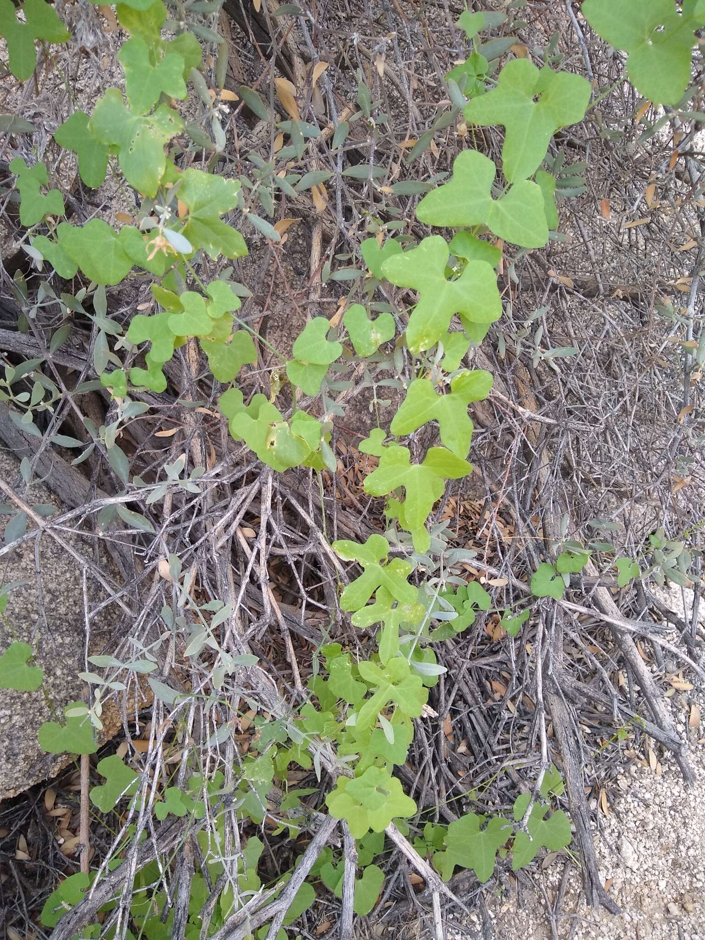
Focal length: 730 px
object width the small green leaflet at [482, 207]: 4.8 cm.
